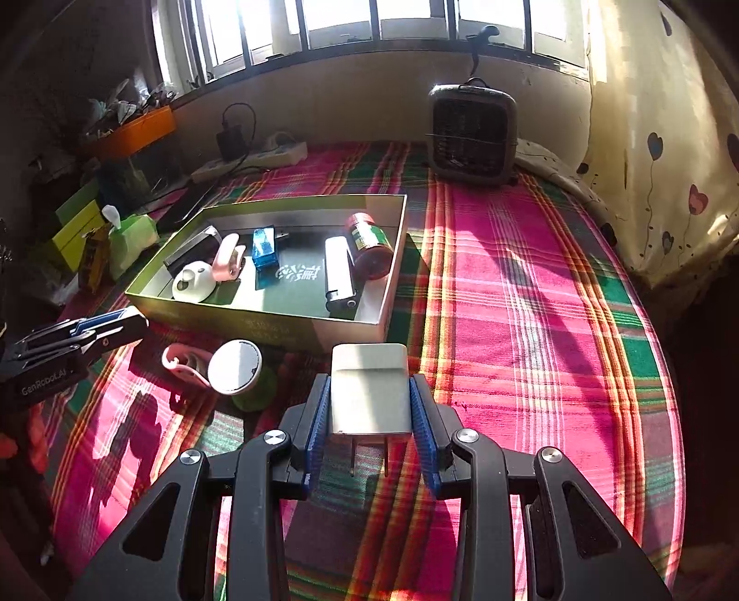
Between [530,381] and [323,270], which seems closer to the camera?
[530,381]

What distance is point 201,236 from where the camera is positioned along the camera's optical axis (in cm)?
25.4

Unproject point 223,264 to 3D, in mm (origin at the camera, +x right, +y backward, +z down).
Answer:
(-127, -223, -32)

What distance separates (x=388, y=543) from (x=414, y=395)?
0.08 meters

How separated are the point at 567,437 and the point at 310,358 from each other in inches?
6.56

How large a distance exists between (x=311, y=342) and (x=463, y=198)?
25.1 centimetres

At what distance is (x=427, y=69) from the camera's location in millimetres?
378

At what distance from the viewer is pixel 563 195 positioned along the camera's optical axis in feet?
1.06

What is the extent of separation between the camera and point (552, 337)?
0.17 meters

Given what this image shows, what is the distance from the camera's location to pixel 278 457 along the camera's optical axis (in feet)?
0.23

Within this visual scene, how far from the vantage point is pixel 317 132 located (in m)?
0.51

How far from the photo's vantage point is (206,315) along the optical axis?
0.585 ft

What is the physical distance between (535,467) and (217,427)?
168mm

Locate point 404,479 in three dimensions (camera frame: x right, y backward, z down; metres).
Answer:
(0.018, -0.121, 0.089)

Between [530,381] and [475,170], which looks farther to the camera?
[475,170]

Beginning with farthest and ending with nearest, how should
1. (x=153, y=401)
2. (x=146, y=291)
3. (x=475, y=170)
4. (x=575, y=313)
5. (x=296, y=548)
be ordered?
(x=475, y=170)
(x=146, y=291)
(x=575, y=313)
(x=153, y=401)
(x=296, y=548)

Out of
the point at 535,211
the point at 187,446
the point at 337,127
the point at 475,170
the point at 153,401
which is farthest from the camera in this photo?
the point at 337,127

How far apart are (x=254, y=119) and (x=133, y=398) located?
22.88 inches

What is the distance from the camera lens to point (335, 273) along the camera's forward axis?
213 millimetres

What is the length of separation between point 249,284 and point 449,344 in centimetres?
17.0

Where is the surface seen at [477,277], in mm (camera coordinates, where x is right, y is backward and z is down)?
(86, -216, -18)

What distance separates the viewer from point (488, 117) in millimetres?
269

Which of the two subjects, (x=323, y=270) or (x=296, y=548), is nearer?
(x=296, y=548)
